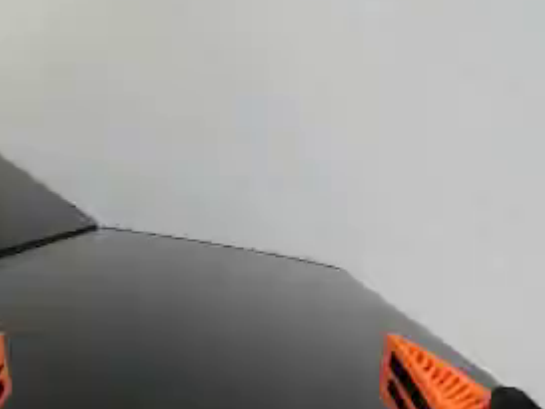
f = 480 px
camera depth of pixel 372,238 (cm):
93.0
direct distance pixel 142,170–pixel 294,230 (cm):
30.9
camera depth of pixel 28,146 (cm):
87.5
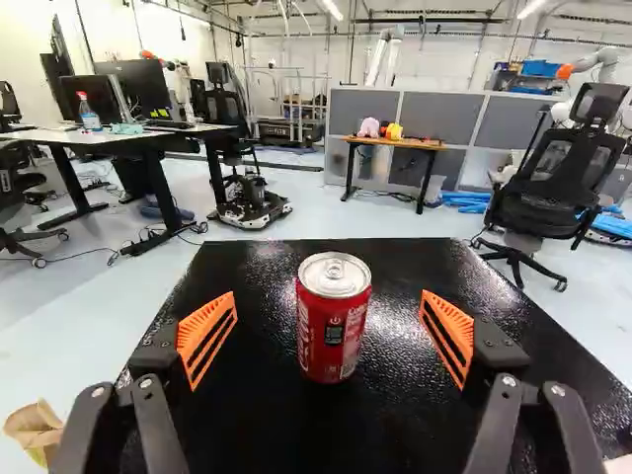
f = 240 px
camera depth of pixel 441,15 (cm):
558.2
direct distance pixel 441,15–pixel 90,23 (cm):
766.3
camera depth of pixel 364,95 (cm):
260.4
